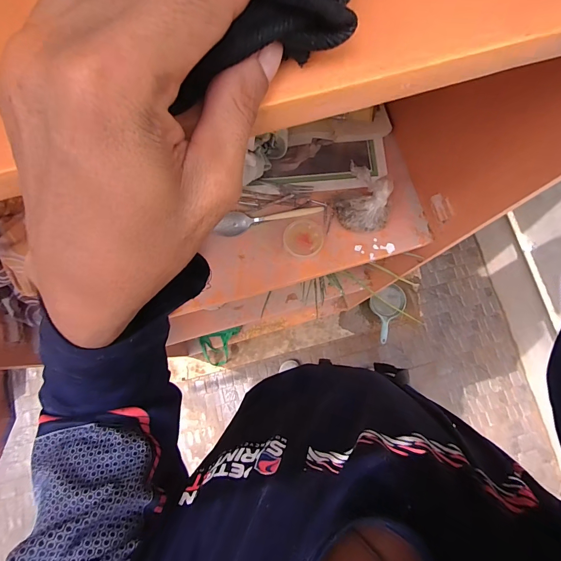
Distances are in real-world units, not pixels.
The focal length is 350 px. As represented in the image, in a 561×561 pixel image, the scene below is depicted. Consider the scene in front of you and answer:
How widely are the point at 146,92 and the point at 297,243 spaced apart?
459 millimetres

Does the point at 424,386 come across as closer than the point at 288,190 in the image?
No

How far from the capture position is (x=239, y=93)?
128mm

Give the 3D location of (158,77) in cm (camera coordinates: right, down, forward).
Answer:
(-3.4, -5.6, 9.6)

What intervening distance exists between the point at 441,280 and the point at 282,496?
4.776 ft

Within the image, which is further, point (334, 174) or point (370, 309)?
point (370, 309)

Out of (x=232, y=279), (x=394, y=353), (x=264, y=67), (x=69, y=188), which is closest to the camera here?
(x=69, y=188)

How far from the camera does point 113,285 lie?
0.126 metres

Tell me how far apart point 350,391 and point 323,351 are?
103.8 centimetres

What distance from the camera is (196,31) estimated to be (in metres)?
0.100

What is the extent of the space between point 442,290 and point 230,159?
154.6 cm

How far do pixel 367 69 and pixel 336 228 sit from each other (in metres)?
0.429

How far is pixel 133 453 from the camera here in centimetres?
27.0

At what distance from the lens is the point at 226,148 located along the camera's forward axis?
0.127 meters

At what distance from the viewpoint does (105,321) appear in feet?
0.457

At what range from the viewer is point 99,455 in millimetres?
265

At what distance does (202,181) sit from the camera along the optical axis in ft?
0.405

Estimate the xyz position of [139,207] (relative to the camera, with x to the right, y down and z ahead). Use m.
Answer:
(-0.045, -0.023, 0.111)

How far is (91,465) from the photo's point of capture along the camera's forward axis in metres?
0.261

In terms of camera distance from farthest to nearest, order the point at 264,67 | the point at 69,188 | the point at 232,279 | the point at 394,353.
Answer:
the point at 394,353
the point at 232,279
the point at 264,67
the point at 69,188

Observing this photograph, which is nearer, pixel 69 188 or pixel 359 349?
pixel 69 188

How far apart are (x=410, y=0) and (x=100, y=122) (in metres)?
0.154

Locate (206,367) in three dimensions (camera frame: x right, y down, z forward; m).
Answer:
(-0.306, 0.358, 1.427)
